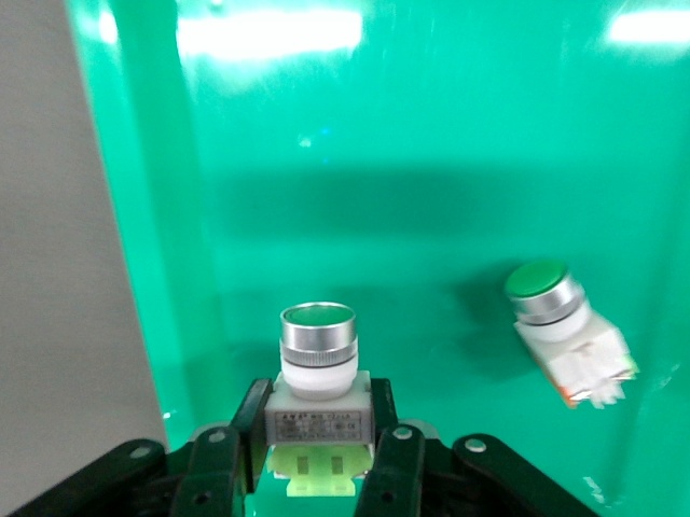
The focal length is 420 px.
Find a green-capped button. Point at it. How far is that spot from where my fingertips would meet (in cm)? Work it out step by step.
Where the fingertips would meet: at (322, 420), depth ≈ 16.4 cm
Green-capped button: at (533, 279), depth ≈ 17.6 cm
Ahead = object depth − fingertip depth = 17.6 − 16.4 = 1.2 cm
Right of the fingertips ≈ 8.8 cm
Down from the fingertips ≈ -5.5 cm
Total distance = √(ahead² + right² + down²) = √(1.2² + 8.8² + (-5.5)²) = 10.4 cm
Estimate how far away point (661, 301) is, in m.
0.199
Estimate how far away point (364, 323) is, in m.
0.200
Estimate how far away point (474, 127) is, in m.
0.171
